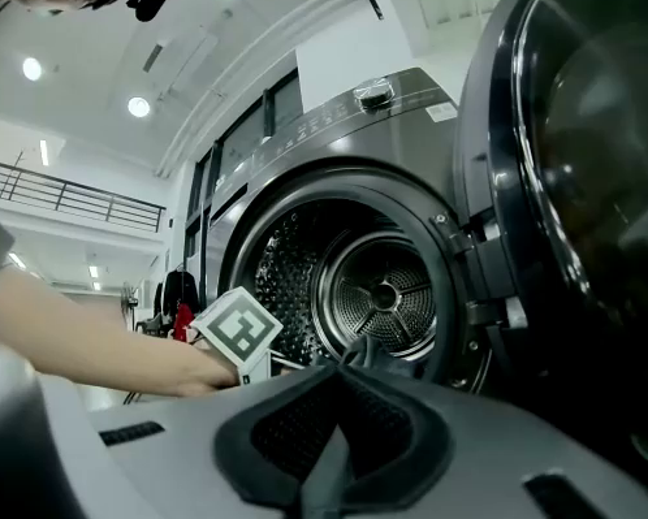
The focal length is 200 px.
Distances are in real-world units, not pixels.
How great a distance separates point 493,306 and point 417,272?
1.749 feet

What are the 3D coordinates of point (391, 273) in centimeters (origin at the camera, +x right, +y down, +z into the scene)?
(24.2, 5.1, 68.1)

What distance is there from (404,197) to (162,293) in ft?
11.908

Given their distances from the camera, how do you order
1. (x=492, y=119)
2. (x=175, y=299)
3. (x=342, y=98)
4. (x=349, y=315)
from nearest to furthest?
1. (x=492, y=119)
2. (x=342, y=98)
3. (x=349, y=315)
4. (x=175, y=299)

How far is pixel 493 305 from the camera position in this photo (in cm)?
13.0

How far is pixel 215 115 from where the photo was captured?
3.292m

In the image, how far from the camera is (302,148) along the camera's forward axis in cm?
31.6

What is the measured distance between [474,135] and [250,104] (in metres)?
4.518

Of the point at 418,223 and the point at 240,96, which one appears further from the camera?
the point at 240,96

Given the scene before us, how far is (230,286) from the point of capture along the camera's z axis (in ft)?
1.315

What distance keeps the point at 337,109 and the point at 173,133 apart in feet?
17.584

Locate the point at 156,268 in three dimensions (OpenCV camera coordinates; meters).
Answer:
(-3.936, 0.169, 3.874)

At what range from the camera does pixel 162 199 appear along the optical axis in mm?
4191

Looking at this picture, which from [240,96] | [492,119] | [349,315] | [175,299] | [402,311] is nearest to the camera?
[492,119]

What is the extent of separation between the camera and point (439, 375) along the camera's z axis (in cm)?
17.5

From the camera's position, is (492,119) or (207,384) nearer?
(492,119)

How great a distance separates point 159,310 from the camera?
2.659m

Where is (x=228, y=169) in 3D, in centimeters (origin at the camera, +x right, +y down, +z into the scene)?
(-177.6, -166.6, 331.2)

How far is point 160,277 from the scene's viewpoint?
362.7cm

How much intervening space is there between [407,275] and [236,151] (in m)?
3.906

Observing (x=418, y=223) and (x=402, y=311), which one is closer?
(x=418, y=223)

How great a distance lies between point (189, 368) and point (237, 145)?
4208 millimetres

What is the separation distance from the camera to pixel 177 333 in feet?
7.785
